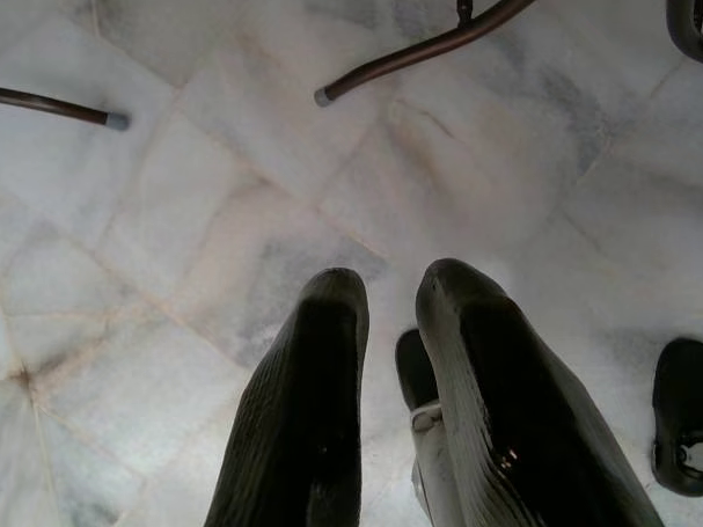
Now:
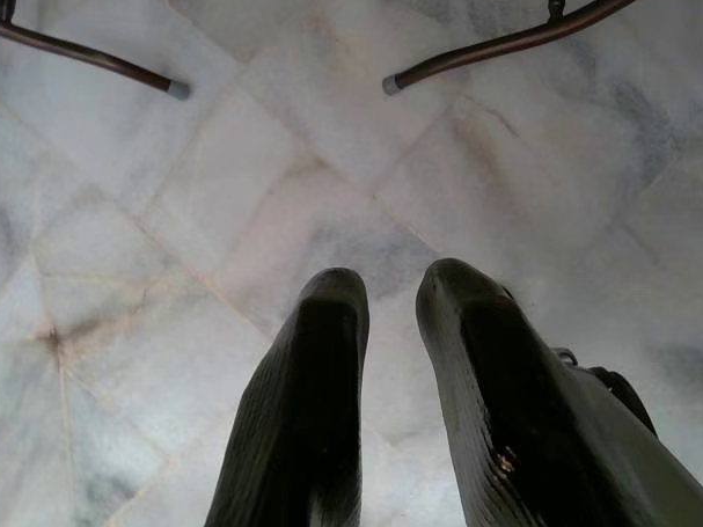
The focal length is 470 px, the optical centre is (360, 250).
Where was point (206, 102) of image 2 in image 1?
[146, 131]
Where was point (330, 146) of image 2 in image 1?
[270, 163]
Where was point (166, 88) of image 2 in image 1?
[103, 122]
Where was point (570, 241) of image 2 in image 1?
[512, 235]
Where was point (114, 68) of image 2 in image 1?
[49, 109]
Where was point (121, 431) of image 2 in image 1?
[98, 459]
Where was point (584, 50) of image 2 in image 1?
[511, 42]
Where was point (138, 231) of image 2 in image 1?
[94, 264]
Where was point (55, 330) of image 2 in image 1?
[24, 368]
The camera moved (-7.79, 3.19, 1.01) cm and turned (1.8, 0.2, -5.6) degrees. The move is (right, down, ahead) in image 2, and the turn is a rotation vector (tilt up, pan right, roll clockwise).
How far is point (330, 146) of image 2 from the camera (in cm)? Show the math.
Match in image 1: (270, 163)
Lens distortion: small
With the camera's turn undone = (270, 163) rotated by (-1.8, -0.2, 5.6) degrees = (277, 170)
Parallax in x = 277 - 330 = -53 px
Pixels from centre = 277 - 360 = -83 px
Depth = (focal length * move right - pixels from centre * move ahead) / parallax = (470 * (-7.79) - (-83) * 1.01) / (-53) = (-3661.3 - (-83.83)) / (-53) = -3577.47 / (-53) = 67.5 cm
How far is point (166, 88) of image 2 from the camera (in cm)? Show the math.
Match in image 1: (103, 122)
Lens distortion: small
With the camera's turn undone = (103, 122) rotated by (-1.8, -0.2, 5.6) degrees = (116, 113)
Parallax in x = 116 - 166 = -50 px
Pixels from centre = 116 - 360 = -244 px
Depth = (focal length * move right - pixels from centre * move ahead) / parallax = (470 * (-7.79) - (-244) * 1.01) / (-50) = (-3661.3 - (-246.44)) / (-50) = -3414.86 / (-50) = 68.3 cm
